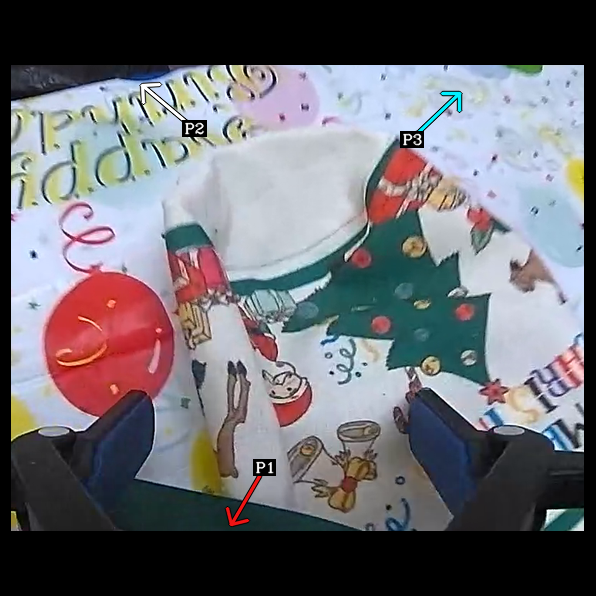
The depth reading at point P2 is 24 cm.
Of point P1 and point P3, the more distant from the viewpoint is point P3.
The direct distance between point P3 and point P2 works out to 16 cm.
